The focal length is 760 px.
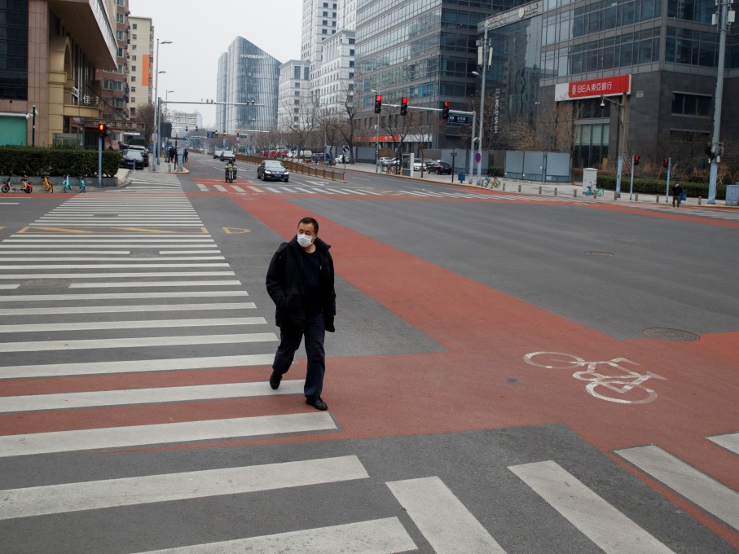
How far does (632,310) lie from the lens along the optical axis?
1236cm

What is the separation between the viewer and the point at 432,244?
68.0 feet

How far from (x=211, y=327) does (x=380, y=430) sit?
4.28 m

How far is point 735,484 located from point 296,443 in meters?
3.41

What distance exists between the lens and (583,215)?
3393 centimetres

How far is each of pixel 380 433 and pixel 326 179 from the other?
5964 cm

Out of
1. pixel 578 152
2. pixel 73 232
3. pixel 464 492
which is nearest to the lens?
pixel 464 492

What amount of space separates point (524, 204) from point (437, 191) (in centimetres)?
1413

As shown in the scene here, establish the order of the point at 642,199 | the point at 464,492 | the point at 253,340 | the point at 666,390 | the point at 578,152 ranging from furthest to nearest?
the point at 578,152 > the point at 642,199 > the point at 253,340 > the point at 666,390 > the point at 464,492

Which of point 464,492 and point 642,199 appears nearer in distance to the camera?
point 464,492

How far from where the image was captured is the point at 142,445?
6.10 m

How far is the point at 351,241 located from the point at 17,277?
30.2 feet

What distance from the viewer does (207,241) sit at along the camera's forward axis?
19.7 metres

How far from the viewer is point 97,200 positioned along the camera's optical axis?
3219 centimetres

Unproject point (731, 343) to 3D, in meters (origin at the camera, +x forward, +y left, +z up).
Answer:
(10.35, -4.92, -0.90)

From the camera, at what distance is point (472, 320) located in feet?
37.3

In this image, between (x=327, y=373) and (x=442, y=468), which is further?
(x=327, y=373)

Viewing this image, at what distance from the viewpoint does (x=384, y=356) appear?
913cm

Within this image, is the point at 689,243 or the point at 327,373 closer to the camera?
the point at 327,373

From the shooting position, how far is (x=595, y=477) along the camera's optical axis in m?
5.77

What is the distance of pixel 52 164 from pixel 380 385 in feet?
119

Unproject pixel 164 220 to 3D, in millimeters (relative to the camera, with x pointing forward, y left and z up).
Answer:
(24670, 6674, 1840)

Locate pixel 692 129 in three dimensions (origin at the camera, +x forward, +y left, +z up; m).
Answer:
(68.89, -29.23, 13.32)
